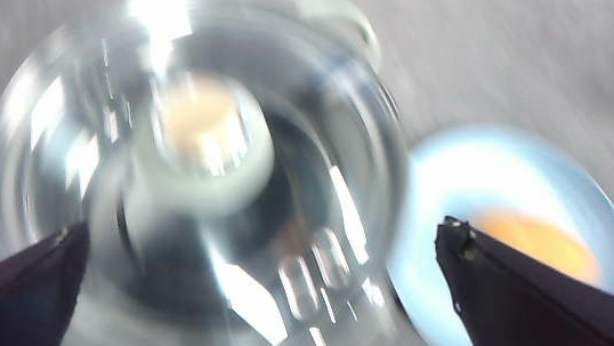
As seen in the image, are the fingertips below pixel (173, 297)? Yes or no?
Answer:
No.
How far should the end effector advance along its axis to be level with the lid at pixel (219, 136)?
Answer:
The lid at pixel (219, 136): 11.6 centimetres.
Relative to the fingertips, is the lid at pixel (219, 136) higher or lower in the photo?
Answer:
The lid at pixel (219, 136) is higher in the photo.
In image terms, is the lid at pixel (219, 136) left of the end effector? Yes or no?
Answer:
Yes
